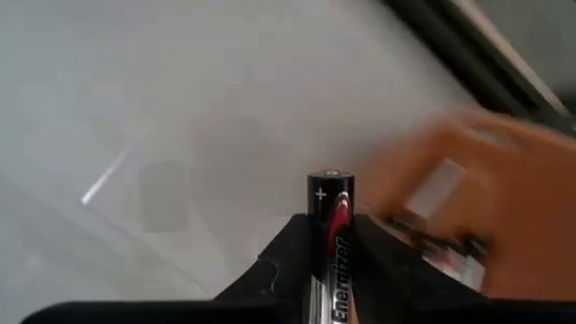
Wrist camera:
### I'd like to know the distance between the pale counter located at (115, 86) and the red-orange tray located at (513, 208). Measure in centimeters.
Straight line: 21.7 centimetres.

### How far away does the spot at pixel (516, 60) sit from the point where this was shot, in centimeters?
Looks like 19.7 centimetres.

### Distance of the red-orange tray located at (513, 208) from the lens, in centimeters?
Looks like 18.3 centimetres.

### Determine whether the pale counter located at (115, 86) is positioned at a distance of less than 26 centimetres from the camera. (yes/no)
Yes.

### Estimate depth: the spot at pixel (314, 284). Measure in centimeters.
That's 9.8 centimetres.

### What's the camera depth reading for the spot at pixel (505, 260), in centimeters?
Roughly 18.6 centimetres.

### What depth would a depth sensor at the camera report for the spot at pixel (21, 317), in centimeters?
It's about 16.4 centimetres away.

